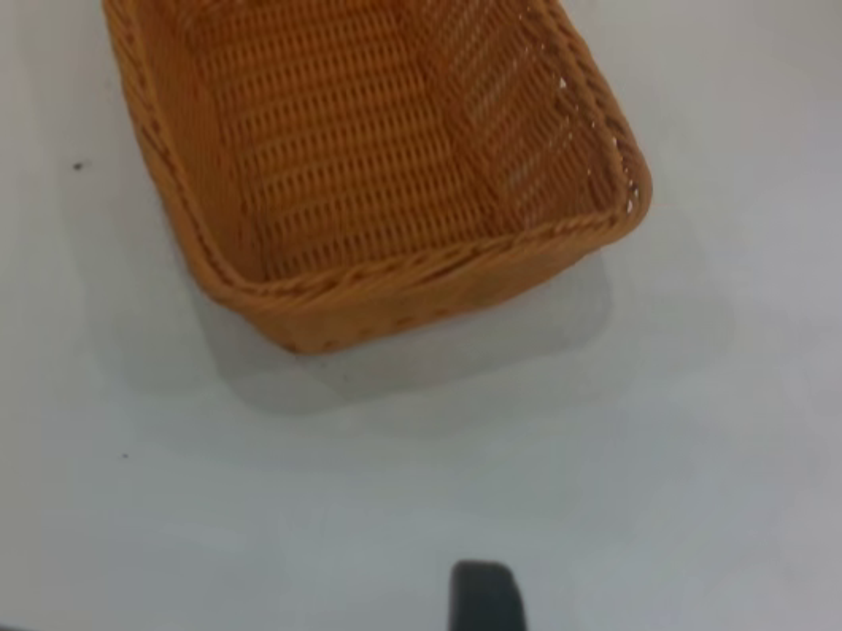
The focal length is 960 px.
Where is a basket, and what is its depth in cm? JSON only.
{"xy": [375, 167], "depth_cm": 52.3}
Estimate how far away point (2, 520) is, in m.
0.438
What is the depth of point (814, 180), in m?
0.538
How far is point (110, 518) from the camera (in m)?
0.440
